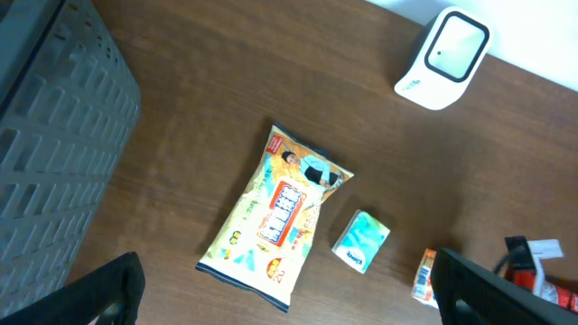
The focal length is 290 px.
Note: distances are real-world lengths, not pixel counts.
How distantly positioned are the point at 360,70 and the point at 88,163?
403 millimetres

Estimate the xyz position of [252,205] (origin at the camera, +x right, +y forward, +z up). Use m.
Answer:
(-0.051, 0.398, -0.057)

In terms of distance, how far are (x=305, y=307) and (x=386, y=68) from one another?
15.79 inches

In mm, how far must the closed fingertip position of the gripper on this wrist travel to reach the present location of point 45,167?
235

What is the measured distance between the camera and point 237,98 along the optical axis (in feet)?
1.45

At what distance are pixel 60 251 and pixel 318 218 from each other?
0.32m

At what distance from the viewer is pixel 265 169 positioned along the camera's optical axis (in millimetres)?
403

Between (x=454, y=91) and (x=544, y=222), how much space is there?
0.990 ft

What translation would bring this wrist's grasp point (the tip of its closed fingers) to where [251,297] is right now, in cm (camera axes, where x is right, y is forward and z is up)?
(-5.4, 32.2, -15.8)

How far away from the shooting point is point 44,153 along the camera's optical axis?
22.1 centimetres

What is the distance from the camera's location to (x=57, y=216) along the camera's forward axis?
0.926ft

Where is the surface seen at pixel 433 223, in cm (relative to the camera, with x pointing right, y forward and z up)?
(23.3, 47.5, -9.8)

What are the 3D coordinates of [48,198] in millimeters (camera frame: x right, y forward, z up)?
(-209, 251, -30)

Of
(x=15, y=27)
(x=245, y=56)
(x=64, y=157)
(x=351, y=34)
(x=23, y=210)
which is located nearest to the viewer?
(x=15, y=27)

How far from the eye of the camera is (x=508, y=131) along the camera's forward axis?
0.52 metres

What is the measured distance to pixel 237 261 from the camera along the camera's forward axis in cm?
39.2

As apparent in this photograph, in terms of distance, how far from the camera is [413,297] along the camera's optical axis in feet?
1.50

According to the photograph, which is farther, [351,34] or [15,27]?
[351,34]

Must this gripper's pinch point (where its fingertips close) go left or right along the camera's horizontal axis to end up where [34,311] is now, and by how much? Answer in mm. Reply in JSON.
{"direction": "left", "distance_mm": 51}

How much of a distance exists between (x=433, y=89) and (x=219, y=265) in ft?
1.32

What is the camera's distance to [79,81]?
0.762 feet

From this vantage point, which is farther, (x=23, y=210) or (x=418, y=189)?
(x=418, y=189)

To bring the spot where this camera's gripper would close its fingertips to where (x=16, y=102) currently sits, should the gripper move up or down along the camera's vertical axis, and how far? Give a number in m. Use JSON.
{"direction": "up", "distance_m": 0.070}

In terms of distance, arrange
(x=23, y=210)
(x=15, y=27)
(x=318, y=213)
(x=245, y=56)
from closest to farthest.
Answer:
(x=15, y=27) → (x=23, y=210) → (x=318, y=213) → (x=245, y=56)

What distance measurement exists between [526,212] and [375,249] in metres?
0.30

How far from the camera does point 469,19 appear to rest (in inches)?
16.39

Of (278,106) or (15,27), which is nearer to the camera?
(15,27)
